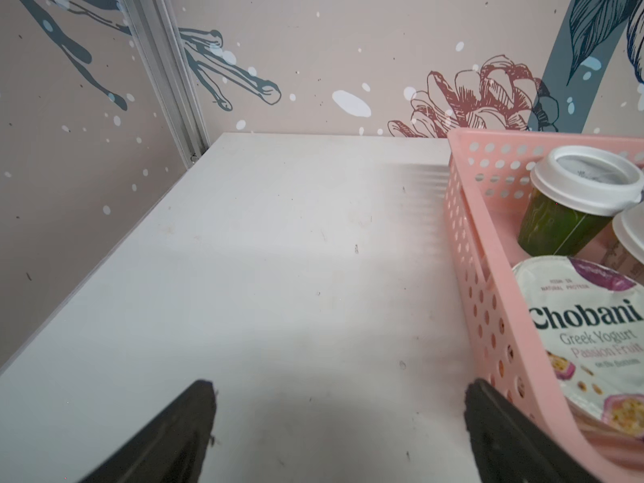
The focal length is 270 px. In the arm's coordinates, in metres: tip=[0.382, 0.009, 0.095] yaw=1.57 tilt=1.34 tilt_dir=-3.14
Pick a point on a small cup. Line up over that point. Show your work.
Small cup: pixel (586, 179)
Going straight down, the gripper lands at: (341, 458)
Offset right in the picture ≈ 0.181 m
Offset up in the picture ≈ 0.137 m
Picture right, in the arm's axes = (cos(yaw), sin(yaw)) = (cos(1.57), sin(1.57)) = (0.001, 1.000)
Picture up, in the arm's axes = (-sin(yaw), cos(yaw)) = (-1.000, 0.001)
Move = offset right × picture right + offset up × picture up = 0.181 × (0.001, 1.000) + 0.137 × (-1.000, 0.001) = (-0.137, 0.181) m
Goal = tip + move = (0.382, 0.009) + (-0.137, 0.181) = (0.245, 0.190) m
Distance to move = √((-0.137)² + 0.181²) = 0.227 m
Already lined up (within 0.02 m)? 0.227 ≥ 0.02, so no
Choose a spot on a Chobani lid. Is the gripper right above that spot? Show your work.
Chobani lid: pixel (610, 347)
Going straight down, the gripper lands at: (341, 458)
Offset right in the picture ≈ 0.138 m
Offset up in the picture ≈ 0.031 m
Picture right, in the arm's axes = (cos(yaw), sin(yaw)) = (cos(1.57), sin(1.57)) = (0.001, 1.000)
Picture up, in the arm's axes = (-sin(yaw), cos(yaw)) = (-1.000, 0.001)
Move = offset right × picture right + offset up × picture up = 0.138 × (0.001, 1.000) + 0.031 × (-1.000, 0.001) = (-0.031, 0.138) m
Goal = tip + move = (0.382, 0.009) + (-0.031, 0.138) = (0.351, 0.147) m
Distance to move = √((-0.031)² + 0.138²) = 0.141 m
Lined up (within 0.02 m)? 0.141 ≥ 0.02, so no
